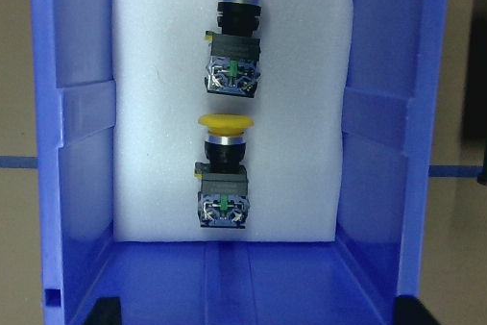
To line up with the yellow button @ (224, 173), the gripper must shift left.
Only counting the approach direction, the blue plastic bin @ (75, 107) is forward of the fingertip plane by 4 inches.
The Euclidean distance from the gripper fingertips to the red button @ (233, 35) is 7 inches.
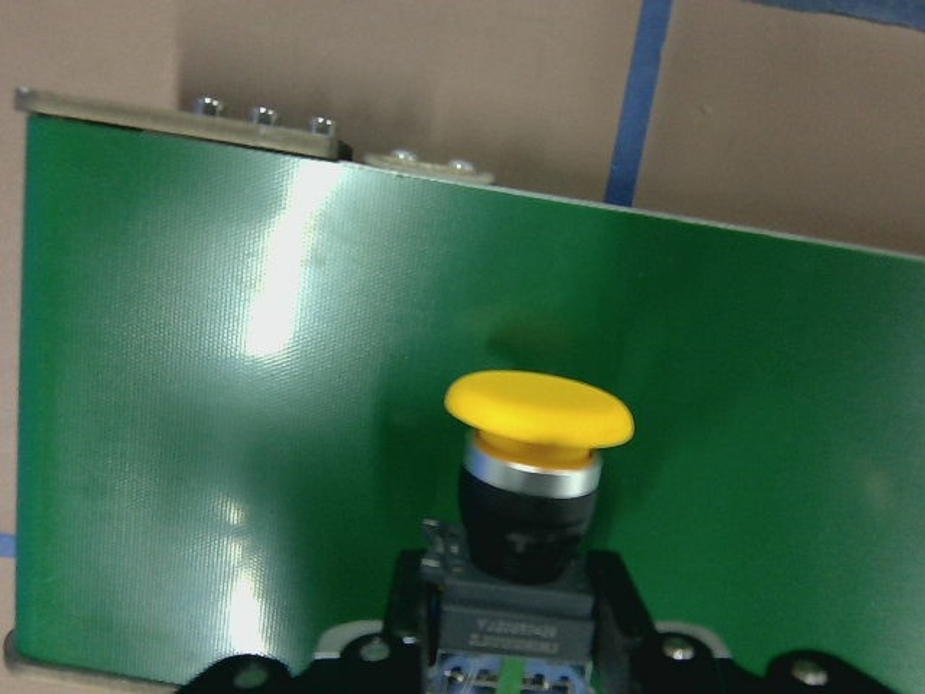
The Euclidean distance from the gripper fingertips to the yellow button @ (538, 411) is 2 inches.
